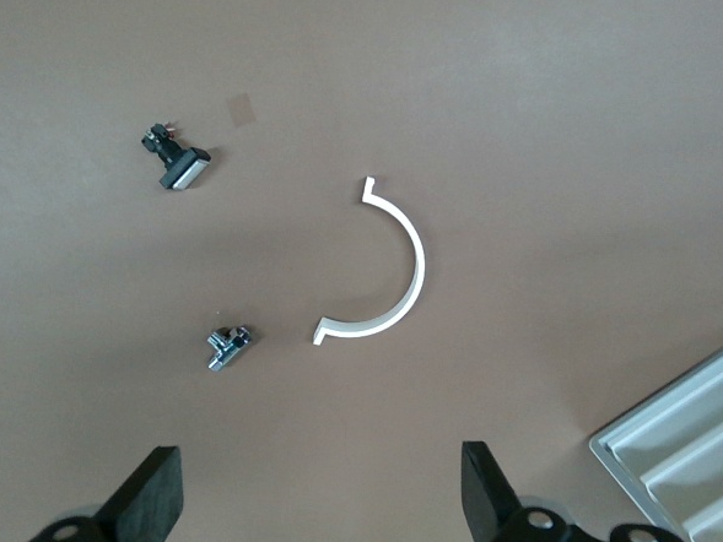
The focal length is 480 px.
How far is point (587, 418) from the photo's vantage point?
585 mm

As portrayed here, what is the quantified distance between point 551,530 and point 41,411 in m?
0.65

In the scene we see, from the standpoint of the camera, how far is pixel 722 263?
1.764 ft

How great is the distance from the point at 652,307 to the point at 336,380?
1.233 feet

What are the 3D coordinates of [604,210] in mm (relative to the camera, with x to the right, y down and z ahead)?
(265, -66, 521)

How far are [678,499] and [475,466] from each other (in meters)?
0.50

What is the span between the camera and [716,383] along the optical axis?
55.1 cm

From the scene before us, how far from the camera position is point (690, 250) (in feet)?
1.75

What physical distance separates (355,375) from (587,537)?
46.7 cm

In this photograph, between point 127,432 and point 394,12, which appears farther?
point 127,432

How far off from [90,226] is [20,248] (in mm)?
86

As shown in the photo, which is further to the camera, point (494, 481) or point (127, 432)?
point (127, 432)

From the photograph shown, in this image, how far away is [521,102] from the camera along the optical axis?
0.49 metres

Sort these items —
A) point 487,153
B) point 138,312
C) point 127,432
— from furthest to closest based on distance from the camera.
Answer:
point 127,432 > point 138,312 > point 487,153

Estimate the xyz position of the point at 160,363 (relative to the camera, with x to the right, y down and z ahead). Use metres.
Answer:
(-0.239, 0.110, 0.557)

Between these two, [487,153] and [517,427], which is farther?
[517,427]

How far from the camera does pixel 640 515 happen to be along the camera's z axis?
2.039ft

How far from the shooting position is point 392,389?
570mm

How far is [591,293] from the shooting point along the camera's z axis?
54.5 centimetres

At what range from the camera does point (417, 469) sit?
599 millimetres

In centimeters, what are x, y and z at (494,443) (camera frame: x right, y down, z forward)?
(16.5, 21.5, 59.1)

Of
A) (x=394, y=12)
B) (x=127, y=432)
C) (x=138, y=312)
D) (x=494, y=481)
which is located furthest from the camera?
(x=127, y=432)

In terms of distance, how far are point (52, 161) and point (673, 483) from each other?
737 mm
